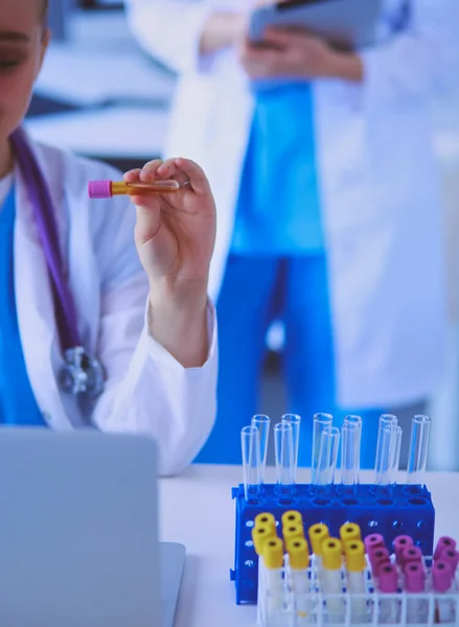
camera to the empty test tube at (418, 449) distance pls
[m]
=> 1.18
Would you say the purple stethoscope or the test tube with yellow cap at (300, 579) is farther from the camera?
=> purple stethoscope
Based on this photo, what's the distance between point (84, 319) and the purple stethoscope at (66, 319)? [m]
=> 0.03
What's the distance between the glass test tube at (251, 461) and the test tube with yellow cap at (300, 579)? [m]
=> 0.14
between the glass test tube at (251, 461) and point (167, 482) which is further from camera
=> point (167, 482)
